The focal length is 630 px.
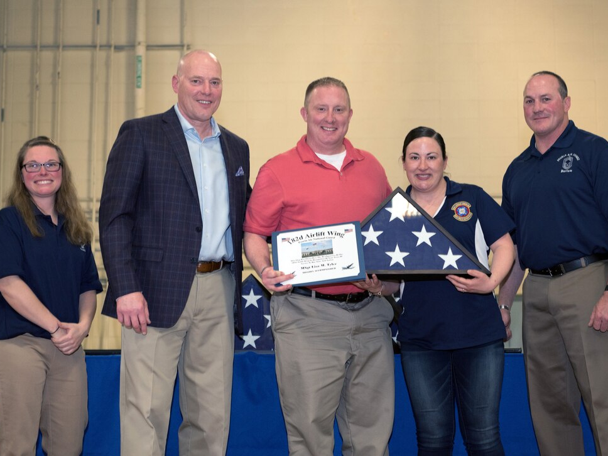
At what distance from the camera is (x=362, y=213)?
2.59 metres

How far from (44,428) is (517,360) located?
210 centimetres

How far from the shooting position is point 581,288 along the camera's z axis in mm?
2614

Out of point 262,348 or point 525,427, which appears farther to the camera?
point 262,348

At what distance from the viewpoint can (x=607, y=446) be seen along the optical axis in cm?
251

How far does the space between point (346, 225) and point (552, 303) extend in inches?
39.9

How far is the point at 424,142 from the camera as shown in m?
2.54

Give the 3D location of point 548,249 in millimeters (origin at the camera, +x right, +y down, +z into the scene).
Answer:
(1051, 91, 2682)

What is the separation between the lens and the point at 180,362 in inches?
99.8

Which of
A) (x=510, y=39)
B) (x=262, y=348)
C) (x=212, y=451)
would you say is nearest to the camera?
(x=212, y=451)

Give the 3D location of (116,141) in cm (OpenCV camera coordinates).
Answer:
(-75, -34, 251)

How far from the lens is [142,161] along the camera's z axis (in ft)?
7.99

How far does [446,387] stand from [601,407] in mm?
682

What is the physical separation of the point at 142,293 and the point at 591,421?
6.22 feet

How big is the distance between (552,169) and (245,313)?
181 cm

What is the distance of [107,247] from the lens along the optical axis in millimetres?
2338

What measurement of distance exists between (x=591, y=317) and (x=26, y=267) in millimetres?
2309

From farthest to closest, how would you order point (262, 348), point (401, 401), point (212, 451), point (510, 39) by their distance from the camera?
point (510, 39) > point (262, 348) > point (401, 401) > point (212, 451)

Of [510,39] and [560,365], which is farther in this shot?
[510,39]

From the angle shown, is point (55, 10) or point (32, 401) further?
point (55, 10)

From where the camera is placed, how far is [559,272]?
8.76ft

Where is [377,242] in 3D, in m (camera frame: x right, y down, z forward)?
(0.29, 0.06, 2.45)

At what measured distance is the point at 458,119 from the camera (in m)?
6.72
